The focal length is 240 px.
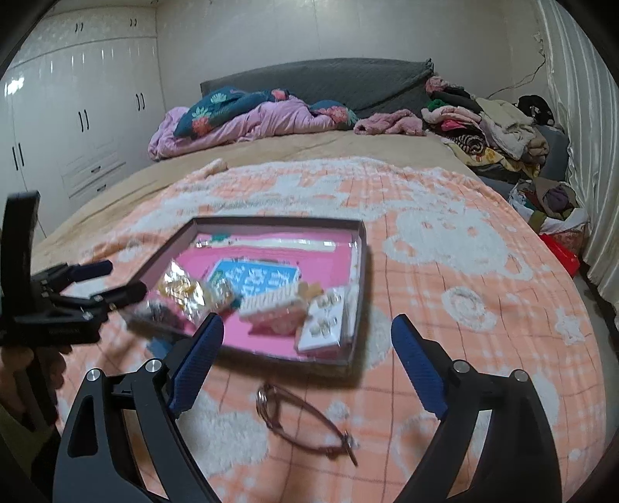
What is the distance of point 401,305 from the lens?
247 mm

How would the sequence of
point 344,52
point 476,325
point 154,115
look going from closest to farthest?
point 476,325, point 344,52, point 154,115

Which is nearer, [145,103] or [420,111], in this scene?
[420,111]

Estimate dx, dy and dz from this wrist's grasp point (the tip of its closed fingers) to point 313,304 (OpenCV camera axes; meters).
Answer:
(0.005, 0.014, 0.107)

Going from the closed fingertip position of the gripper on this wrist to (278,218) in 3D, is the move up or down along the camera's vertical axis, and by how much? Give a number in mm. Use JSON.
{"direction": "up", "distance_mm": 93}

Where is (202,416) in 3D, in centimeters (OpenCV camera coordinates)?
(-9.8, 15.2, 16.8)

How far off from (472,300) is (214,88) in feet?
8.521

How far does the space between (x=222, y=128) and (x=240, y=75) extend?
38.34 inches

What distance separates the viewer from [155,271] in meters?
0.315

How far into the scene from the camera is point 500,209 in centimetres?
40.0

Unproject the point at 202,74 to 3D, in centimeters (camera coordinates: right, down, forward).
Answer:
(-113.6, -194.8, 184.2)

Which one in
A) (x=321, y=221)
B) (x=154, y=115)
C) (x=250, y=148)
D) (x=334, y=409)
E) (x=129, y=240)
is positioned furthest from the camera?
(x=154, y=115)

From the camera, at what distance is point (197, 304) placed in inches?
9.32

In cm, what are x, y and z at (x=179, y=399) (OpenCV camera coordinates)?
(-4.3, 4.9, 6.0)

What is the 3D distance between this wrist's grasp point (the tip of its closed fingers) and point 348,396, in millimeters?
103

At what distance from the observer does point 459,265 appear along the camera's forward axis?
28.9cm

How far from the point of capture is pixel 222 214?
480 millimetres

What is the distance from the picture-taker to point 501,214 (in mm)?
385

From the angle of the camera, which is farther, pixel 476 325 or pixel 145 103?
pixel 145 103

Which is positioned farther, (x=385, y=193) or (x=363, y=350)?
(x=385, y=193)

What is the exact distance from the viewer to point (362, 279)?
9.76 inches

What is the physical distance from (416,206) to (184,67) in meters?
2.930

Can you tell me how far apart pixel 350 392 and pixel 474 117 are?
168.8 centimetres

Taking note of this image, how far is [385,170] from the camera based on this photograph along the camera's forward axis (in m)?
0.636

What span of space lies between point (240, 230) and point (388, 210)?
281 mm

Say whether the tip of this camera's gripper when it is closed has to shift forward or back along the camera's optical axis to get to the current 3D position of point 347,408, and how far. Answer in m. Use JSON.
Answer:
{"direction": "forward", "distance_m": 0.038}

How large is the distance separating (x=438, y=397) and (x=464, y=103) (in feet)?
6.083
